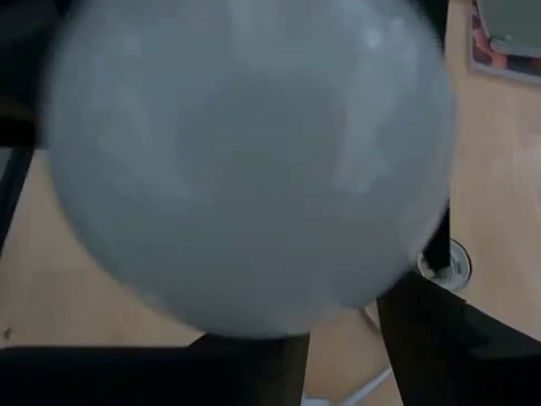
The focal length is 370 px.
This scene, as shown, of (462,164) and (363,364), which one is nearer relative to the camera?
(363,364)

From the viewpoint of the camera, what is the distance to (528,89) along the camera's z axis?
1.367ft

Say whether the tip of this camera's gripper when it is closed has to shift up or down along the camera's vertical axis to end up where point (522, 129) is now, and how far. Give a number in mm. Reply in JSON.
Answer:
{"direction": "up", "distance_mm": 104}

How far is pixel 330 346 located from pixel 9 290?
0.264m

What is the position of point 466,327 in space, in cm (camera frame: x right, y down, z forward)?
(3.4, 2.2, 6.1)

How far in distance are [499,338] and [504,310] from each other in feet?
0.998

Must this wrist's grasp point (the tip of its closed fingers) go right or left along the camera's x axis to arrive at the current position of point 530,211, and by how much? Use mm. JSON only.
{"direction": "right", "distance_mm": 240}

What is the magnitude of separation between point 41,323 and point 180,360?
327mm

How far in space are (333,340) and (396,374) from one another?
8.66 inches

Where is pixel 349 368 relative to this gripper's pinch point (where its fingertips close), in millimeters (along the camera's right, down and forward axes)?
(41, 111, 176)

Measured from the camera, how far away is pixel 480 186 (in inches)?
14.06

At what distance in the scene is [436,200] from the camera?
80mm

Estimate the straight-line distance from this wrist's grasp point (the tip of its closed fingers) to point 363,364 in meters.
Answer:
0.215

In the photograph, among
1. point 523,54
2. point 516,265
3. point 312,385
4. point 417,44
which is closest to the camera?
point 417,44

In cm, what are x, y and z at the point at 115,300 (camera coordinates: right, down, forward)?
(-12.5, 8.0, 31.1)

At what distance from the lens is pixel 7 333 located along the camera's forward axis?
30.1 centimetres

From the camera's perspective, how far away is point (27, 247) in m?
0.332

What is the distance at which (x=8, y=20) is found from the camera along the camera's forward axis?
91 millimetres

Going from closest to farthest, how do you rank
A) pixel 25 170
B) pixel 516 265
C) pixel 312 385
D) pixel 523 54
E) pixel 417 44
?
pixel 417 44 → pixel 312 385 → pixel 516 265 → pixel 25 170 → pixel 523 54

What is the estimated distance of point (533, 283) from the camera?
0.311m

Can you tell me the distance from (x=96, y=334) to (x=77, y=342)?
14 mm

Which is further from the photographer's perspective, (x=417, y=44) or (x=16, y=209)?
(x=16, y=209)

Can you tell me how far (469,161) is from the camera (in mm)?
371

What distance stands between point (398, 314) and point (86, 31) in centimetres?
9.0

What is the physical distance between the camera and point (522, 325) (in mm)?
295

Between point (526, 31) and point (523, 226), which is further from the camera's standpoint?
point (526, 31)

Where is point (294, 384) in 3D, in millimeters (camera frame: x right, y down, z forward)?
(5, 36, 72)
